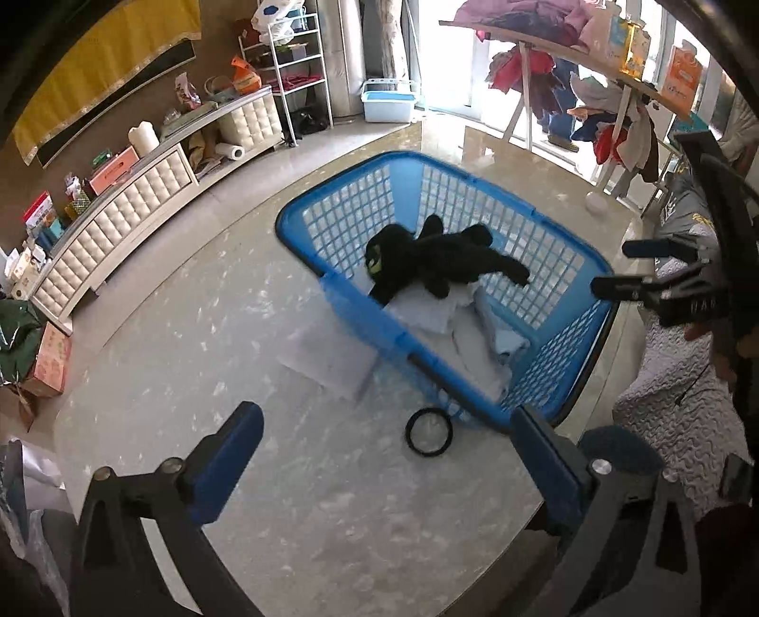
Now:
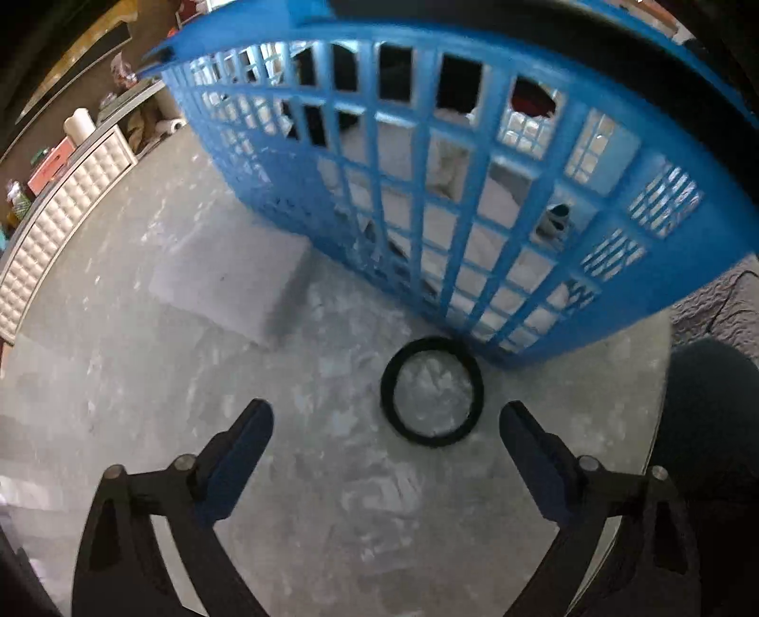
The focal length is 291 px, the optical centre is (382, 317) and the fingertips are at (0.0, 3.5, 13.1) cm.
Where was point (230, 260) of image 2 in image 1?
[334, 355]
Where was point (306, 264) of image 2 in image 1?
[375, 363]
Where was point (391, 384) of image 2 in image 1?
[411, 426]
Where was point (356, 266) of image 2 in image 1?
[400, 368]
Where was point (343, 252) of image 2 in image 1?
[394, 362]
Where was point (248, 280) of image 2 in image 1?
[346, 370]
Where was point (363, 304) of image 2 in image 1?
[401, 387]
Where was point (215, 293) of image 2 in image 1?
[326, 374]
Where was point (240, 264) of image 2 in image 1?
[340, 359]
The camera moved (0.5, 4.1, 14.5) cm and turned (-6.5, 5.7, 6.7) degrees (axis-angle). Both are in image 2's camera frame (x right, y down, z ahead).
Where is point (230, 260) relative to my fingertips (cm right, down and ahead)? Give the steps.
Match in image 1: (334, 355)
Lens distortion: too large to triangulate
Depth by eye ≈ 14.3 cm
Right of the camera ≈ -8.4 cm
Down from the camera ≈ -3.2 cm
Offset = (right, down, depth) - fingertips = (-8.4, -3.2, 14.3) - (0.0, 3.5, 13.1) = (-8.4, -6.7, 1.2) cm
Is that point where the fingertips would close? no
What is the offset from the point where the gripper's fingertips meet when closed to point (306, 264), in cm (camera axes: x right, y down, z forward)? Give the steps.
Match in image 1: (375, 363)
Lens distortion: small
Corrected for the turn = (375, 363) rotated by (6.5, -5.7, -6.7) degrees = (350, 332)
Disparity in y = 332 - 264 = 68 px
Pixels from centre = 332 - 317 = 15 px
Depth = (focal length · move down - pixels from centre · move ahead) / disparity = (291 · 4.1 - 15 · 14.5) / 68 = (1193.1 - 217.5) / 68 = 975.6 / 68 = 14.3 cm
Right of the camera ≈ -3.9 cm
Down from the camera ≈ -2.7 cm
Offset = (right, down, depth) - fingertips = (-3.9, -2.7, 14.3) - (0.0, 3.5, 13.1) = (-3.9, -6.2, 1.2) cm
Is that point where the fingertips would close? no
